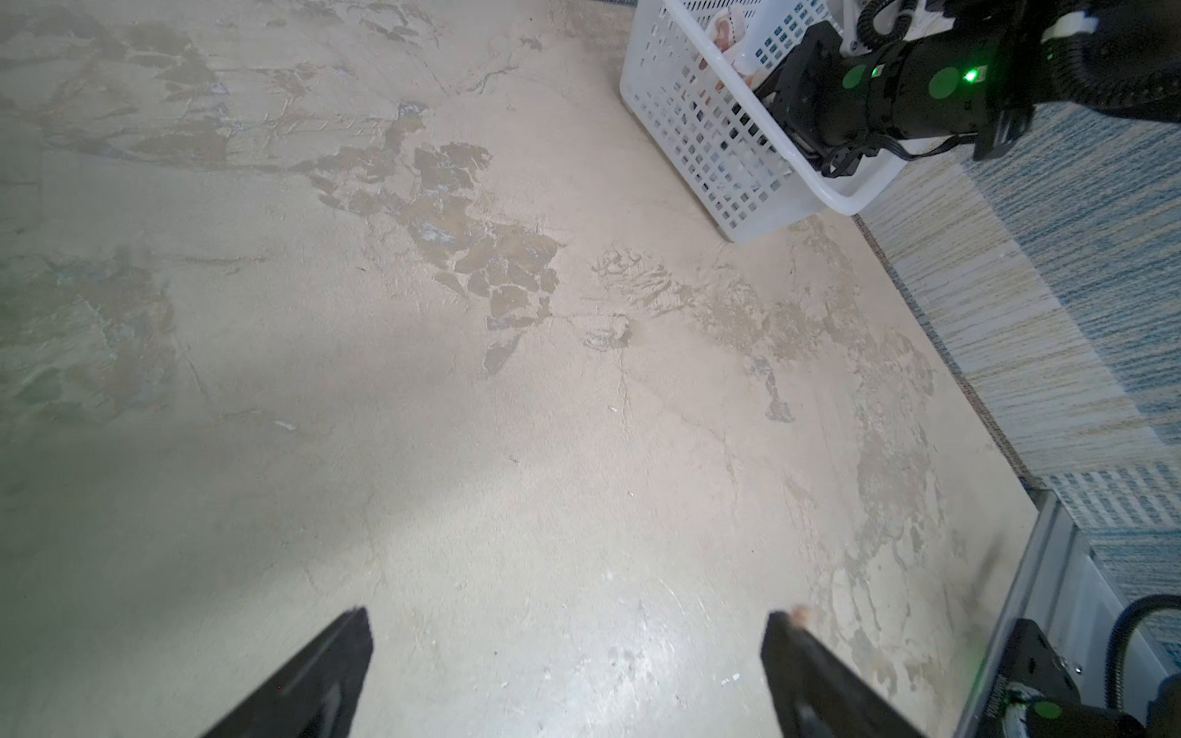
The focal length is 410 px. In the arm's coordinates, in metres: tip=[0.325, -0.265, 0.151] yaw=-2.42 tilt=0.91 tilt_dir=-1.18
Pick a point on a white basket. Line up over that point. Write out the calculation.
White basket: at (735, 157)
Spot straight below the gripper: (458, 560)
Error right in the image: about 0.193 m
Error up in the image: about 0.282 m
Image right, in the arm's axes = (cos(yaw), sin(yaw)) = (cos(-2.42), sin(-2.42)) = (-0.751, -0.661)
Image up, in the arm's axes = (-sin(yaw), cos(yaw)) = (0.661, -0.751)
Move = error right * image right + error up * image up = 0.193 * (-0.751, -0.661) + 0.282 * (0.661, -0.751) = (0.041, -0.339) m
New position = tip + move = (0.325, -0.265) + (0.041, -0.339) = (0.366, -0.604) m
Length of the move = sqrt(0.041^2 + (-0.339)^2) = 0.341 m
Lined up before the move (within 0.02 m)? 0.341 >= 0.02, so no
